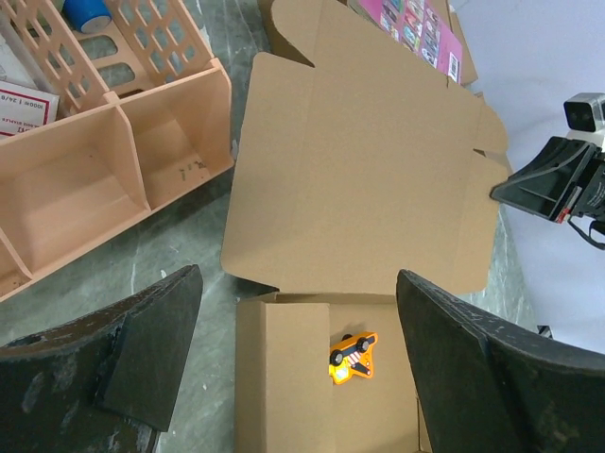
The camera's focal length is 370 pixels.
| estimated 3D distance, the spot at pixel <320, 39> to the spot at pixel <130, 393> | 11.2 in |
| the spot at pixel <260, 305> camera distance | 11.3 in |
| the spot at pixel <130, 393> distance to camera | 3.5 in |
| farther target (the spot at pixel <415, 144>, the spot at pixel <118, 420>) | the spot at pixel <415, 144> |
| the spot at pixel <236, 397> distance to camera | 12.1 in |
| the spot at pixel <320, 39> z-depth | 11.5 in |
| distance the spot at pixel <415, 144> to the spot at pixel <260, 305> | 8.7 in |
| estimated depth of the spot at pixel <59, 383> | 2.5 in |
